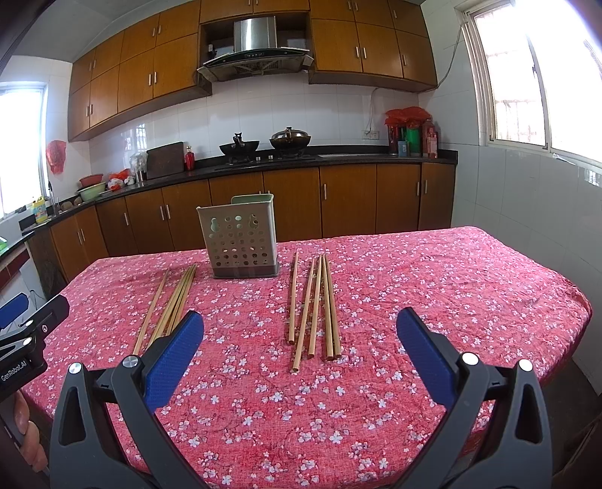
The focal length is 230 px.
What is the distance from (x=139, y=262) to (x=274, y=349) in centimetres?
46.1

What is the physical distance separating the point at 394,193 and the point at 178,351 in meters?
1.708

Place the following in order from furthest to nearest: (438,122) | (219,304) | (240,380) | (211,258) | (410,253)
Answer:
(438,122), (410,253), (211,258), (219,304), (240,380)

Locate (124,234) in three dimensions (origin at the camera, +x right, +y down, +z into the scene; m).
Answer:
(-1.437, -0.084, 1.495)

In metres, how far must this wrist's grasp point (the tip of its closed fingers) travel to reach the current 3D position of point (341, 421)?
0.136

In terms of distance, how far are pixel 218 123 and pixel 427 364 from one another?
2.170 metres

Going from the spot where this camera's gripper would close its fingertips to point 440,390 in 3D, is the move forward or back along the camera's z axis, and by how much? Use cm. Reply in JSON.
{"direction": "back", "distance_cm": 7.0}

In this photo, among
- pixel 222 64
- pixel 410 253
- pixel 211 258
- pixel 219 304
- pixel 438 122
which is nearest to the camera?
pixel 219 304

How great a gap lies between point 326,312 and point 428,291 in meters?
0.174

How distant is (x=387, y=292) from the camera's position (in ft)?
1.123

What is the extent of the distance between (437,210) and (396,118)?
2.870 feet

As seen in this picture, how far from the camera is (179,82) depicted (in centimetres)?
127.7

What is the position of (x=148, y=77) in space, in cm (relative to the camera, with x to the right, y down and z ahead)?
(-123.2, -135.7, 120.3)

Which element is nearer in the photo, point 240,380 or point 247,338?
point 240,380

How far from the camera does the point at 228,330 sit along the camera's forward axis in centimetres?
28.6

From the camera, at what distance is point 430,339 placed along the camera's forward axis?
7.6 cm

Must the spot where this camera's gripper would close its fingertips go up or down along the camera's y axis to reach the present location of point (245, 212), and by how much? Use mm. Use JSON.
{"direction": "up", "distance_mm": 88}

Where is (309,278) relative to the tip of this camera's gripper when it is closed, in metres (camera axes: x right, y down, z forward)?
(0.014, 0.022, 0.261)

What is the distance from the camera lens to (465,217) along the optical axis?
149.7 cm

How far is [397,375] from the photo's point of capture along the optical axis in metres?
0.205

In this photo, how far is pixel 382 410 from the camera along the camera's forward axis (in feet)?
0.557

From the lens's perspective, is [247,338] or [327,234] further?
[327,234]

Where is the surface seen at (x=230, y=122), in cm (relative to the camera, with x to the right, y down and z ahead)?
(-61.5, -107.0, 177.3)

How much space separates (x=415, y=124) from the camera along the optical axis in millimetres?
1633

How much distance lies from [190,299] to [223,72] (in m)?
1.847

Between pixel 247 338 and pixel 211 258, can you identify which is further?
pixel 211 258

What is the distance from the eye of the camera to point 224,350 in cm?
25.4
